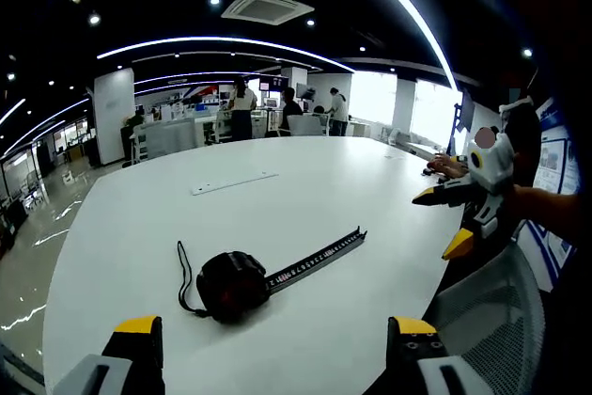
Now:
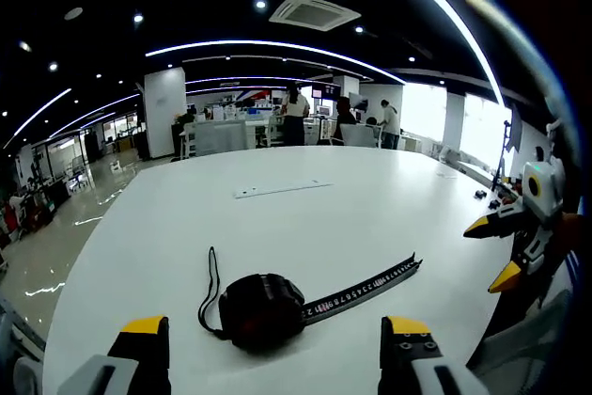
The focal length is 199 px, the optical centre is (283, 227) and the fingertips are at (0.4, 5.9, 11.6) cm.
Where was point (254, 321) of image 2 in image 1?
[229, 291]
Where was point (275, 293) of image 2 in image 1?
[242, 266]
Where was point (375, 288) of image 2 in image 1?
[326, 258]
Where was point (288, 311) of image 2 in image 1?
[254, 280]
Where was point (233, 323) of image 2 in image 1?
[212, 298]
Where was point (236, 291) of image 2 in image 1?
[209, 269]
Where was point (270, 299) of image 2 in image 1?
[239, 270]
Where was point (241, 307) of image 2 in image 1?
[218, 280]
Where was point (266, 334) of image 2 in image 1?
[239, 303]
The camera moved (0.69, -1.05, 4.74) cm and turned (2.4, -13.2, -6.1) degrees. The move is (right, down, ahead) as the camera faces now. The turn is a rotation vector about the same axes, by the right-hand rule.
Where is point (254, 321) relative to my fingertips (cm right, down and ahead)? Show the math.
Match in image 1: (229, 291)
Lens distortion: too large to triangulate
Depth by eye ≈ 16.5 cm
Right of the camera ≈ -2.6 cm
Down from the camera ≈ 8.4 cm
From the fingertips = (right, down, depth) - fingertips = (-2.6, 8.4, 16.5) - (0.4, 5.9, 11.6) = (-3.0, 2.5, 4.9) cm
Between the fingers? no
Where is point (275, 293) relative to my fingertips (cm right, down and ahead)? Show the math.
Match in image 1: (242, 266)
Lens distortion: too large to triangulate
Depth by eye ≈ 17.2 cm
Right of the camera ≈ -0.7 cm
Down from the camera ≈ 5.9 cm
From the fingertips = (right, down, depth) - fingertips = (-0.7, 5.9, 17.2) - (0.4, 5.9, 11.6) = (-1.1, 0.0, 5.6) cm
Between the fingers? no
